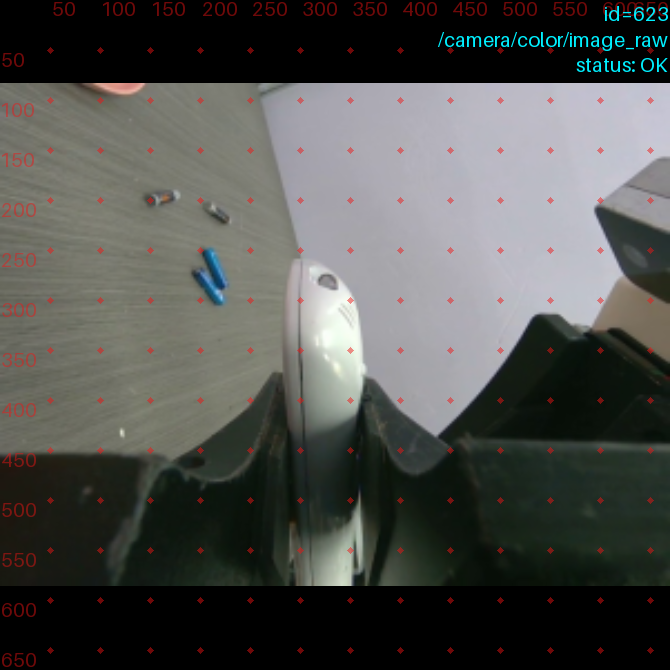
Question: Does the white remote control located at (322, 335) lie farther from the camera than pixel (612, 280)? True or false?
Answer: False.

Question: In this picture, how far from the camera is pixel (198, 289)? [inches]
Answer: Relative to the camera, pixel (198, 289) sits at a depth of 15.0 in.

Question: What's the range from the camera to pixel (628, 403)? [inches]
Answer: Pixel (628, 403) lies at roughly 5.3 in from the camera.

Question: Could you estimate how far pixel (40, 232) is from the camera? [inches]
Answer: The range from the camera to pixel (40, 232) is 9.1 in.

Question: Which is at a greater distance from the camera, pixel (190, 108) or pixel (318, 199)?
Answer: Ranking pixel (190, 108) and pixel (318, 199) by depth, the farther comes out as pixel (318, 199).

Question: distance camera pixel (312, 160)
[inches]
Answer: The range from the camera to pixel (312, 160) is 30.5 in.

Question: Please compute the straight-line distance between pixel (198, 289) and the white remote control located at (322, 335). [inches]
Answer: Between pixel (198, 289) and the white remote control located at (322, 335), the distance is 12.3 in.

